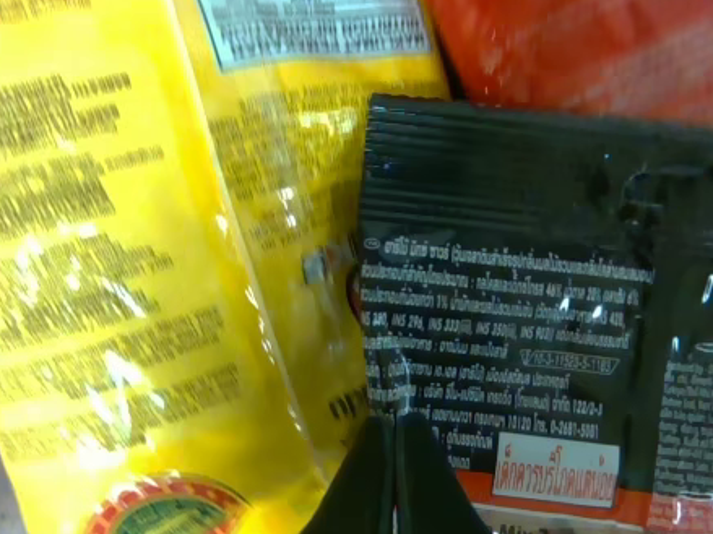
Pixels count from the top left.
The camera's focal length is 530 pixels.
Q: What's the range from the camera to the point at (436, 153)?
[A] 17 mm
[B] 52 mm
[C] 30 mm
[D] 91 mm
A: [D] 91 mm
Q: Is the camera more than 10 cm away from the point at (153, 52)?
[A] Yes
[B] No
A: [B] No
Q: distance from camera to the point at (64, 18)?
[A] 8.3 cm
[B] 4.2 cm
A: [A] 8.3 cm
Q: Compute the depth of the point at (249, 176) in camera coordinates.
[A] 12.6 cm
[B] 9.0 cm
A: [B] 9.0 cm
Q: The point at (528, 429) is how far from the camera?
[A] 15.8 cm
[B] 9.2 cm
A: [B] 9.2 cm
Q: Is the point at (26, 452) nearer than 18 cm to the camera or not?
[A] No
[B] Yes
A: [B] Yes
